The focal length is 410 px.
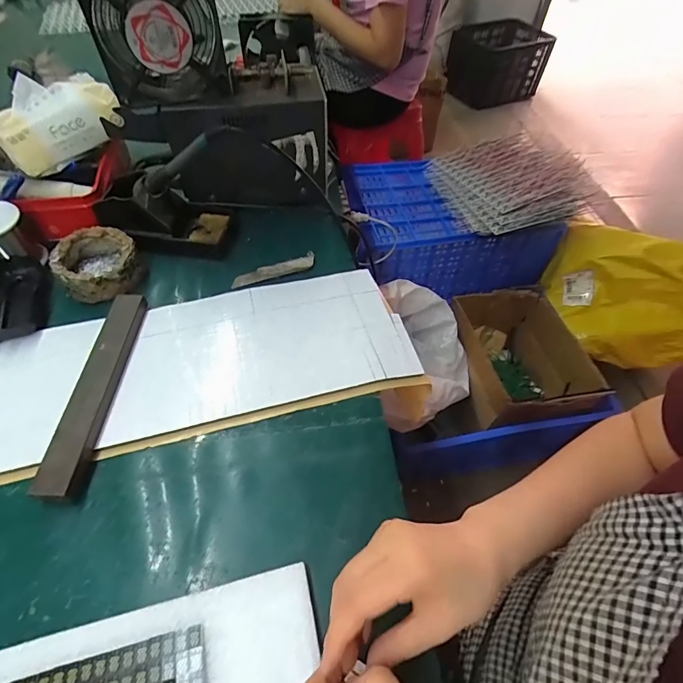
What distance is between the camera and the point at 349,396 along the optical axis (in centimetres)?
39.0

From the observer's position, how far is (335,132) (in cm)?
117.7

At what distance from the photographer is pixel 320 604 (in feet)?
0.949

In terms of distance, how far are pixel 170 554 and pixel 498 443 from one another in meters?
0.768

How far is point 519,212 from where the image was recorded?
996mm

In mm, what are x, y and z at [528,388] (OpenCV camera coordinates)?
(526, 134, 1146)

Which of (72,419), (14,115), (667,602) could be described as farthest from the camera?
(14,115)

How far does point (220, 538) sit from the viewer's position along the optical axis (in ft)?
1.027

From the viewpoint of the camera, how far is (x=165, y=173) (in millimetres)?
442

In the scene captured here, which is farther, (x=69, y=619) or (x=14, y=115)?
(x=14, y=115)

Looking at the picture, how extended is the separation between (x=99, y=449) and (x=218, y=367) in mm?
120

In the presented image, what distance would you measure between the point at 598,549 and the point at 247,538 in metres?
0.234

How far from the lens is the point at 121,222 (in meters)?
0.471

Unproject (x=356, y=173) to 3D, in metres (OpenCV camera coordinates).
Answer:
(0.043, -0.467, 1.127)

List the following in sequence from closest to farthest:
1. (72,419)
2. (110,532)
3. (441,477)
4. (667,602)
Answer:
(667,602), (110,532), (72,419), (441,477)

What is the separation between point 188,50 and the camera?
407 millimetres

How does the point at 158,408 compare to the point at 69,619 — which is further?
the point at 158,408

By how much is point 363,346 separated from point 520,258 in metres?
0.878

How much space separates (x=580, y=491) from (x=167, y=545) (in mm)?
320

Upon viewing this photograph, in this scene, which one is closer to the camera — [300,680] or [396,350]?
[300,680]

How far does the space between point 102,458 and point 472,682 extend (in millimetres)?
352

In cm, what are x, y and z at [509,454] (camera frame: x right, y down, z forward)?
(39.0, 26.2, 94.2)

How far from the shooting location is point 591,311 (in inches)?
43.19
